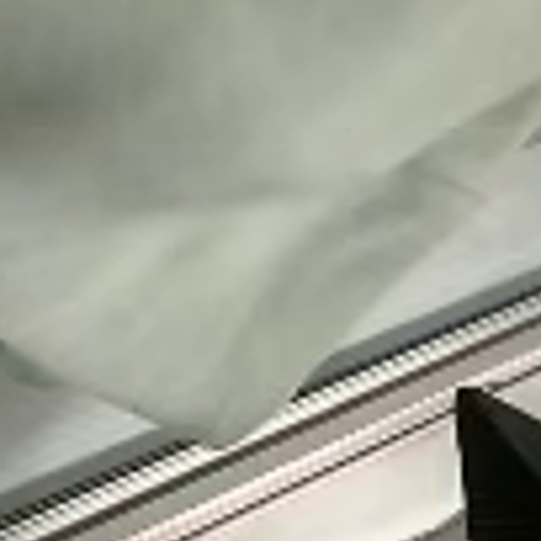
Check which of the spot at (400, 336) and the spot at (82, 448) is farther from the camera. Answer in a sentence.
Between the spot at (400, 336) and the spot at (82, 448), the greater distance from the camera belongs to the spot at (400, 336).
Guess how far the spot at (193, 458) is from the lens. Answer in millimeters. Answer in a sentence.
The estimated depth of the spot at (193, 458) from the camera is 279 mm.
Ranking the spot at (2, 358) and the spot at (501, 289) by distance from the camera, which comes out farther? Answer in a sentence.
Given the spot at (2, 358) and the spot at (501, 289), the farther one from the lens is the spot at (501, 289).
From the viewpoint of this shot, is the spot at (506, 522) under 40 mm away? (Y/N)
N
